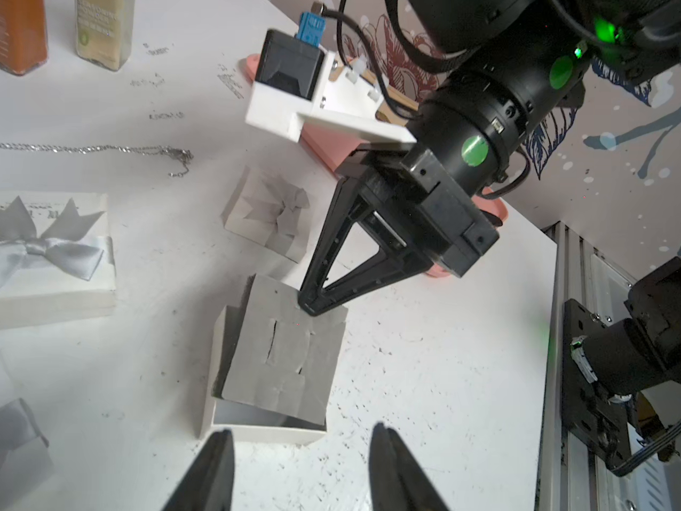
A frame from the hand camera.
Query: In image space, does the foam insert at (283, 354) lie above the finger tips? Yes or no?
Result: Yes.
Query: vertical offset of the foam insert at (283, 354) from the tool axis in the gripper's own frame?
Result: It's 0.064 m down in the gripper's frame.
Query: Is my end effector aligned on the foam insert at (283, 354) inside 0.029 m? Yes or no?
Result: no
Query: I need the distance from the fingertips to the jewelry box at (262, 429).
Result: Around 0.136 m, I'd say.
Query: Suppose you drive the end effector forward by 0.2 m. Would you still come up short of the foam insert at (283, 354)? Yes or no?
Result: no
